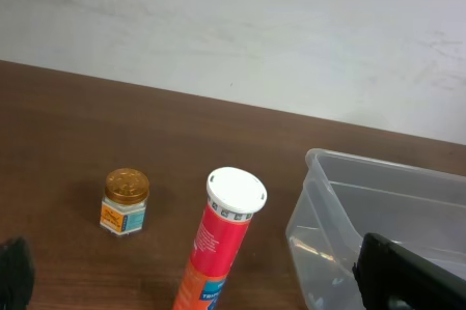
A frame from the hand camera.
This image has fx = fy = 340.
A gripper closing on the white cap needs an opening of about 3.2 cm.
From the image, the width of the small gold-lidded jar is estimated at 3.7 cm.
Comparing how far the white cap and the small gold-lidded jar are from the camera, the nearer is the white cap.
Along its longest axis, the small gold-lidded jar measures 6.2 cm.
